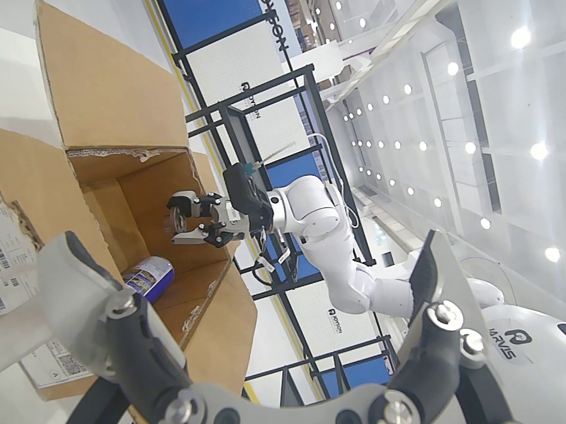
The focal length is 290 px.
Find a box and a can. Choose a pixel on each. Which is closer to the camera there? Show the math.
Box: at (105, 111), depth ≈ 28.5 cm
Can: at (151, 275), depth ≈ 44.7 cm
Comparison: 28.5 < 44.7
Closer to the camera: box
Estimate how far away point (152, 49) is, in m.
2.55
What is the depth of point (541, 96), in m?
3.77
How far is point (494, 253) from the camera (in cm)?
514.9
